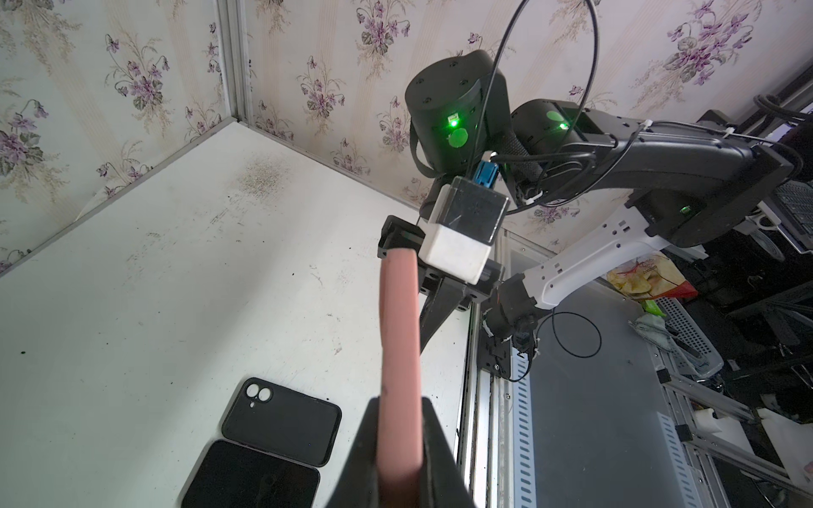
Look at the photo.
est. length of the phone at (277, 420) ... 0.150 m.
